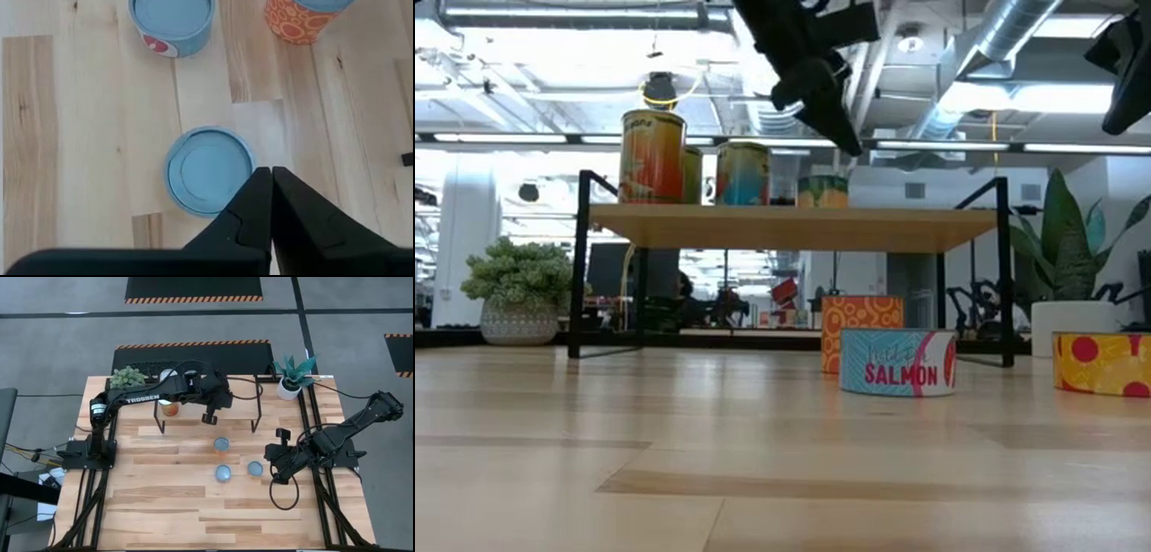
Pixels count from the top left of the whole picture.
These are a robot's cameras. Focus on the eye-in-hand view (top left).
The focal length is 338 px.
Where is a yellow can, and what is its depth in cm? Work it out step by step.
Position in the image: (209, 170)
Opposite edges: (176, 204), (232, 133)
Span in the image = sqrt((232 - 176)^2 + (204 - 133)^2) = 90 px
True span ≈ 6.4 cm
Distance = focal length * true span / span in the image = 338 * 6.4 / 90 = 24.0 cm
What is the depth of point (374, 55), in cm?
30.9
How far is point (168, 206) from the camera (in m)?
0.259
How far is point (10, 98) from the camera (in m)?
0.259
